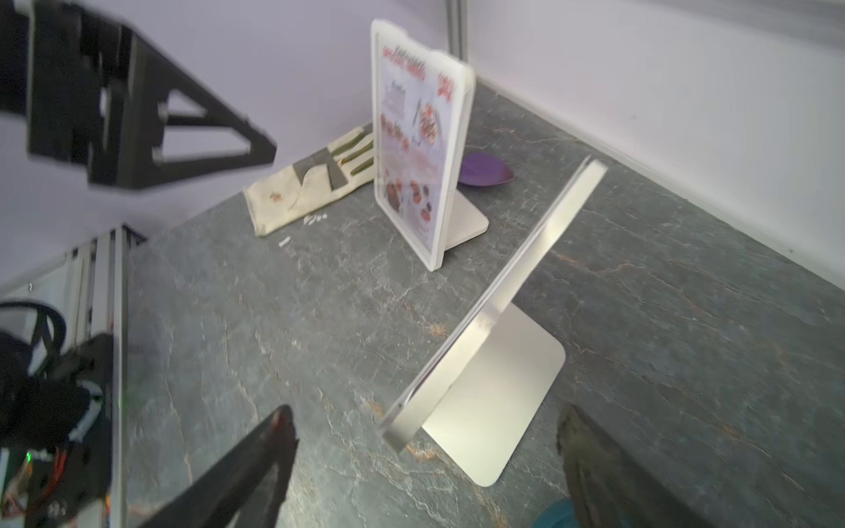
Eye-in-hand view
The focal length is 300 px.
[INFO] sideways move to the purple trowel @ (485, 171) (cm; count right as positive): +9.1
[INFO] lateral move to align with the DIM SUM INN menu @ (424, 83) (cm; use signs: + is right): -0.3
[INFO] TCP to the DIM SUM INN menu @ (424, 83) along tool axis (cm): 24.4
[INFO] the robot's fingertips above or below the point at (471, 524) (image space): above
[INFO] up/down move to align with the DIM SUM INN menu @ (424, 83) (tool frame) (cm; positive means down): -9.9
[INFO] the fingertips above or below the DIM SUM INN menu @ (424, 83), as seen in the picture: below
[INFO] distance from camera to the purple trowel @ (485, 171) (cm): 46.2
